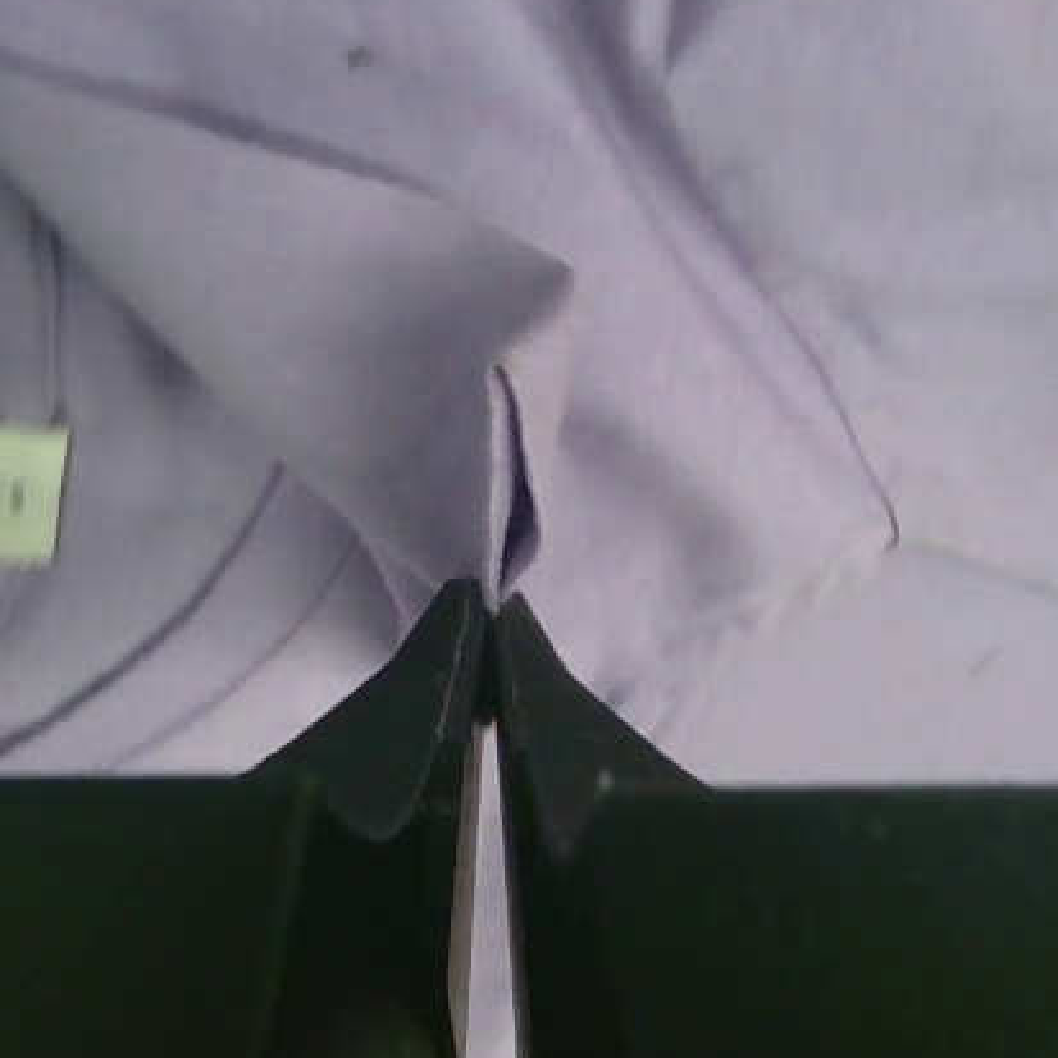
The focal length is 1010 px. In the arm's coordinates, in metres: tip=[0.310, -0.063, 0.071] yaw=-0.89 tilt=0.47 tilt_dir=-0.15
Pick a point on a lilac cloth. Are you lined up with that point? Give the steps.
Lilac cloth: at (777, 226)
Where the gripper would land: (447, 543)
Offset right in the image ~ 0.063 m
Offset up in the image ~ 0.041 m
Image right, in the arm's axes = (cos(yaw), sin(yaw)) = (cos(-0.89), sin(-0.89)) = (0.629, -0.777)
Image up, in the arm's axes = (-sin(yaw), cos(yaw)) = (0.777, 0.629)
Move = offset right * image right + offset up * image up = 0.063 * (0.629, -0.777) + 0.041 * (0.777, 0.629) = (0.071, -0.023) m
New position = tip + move = (0.310, -0.063) + (0.071, -0.023) = (0.381, -0.086) m
Length of the move = sqrt(0.071**2 + (-0.023)**2) = 0.075 m
Lined up (within 0.02 m)? 0.075 >= 0.02, so no
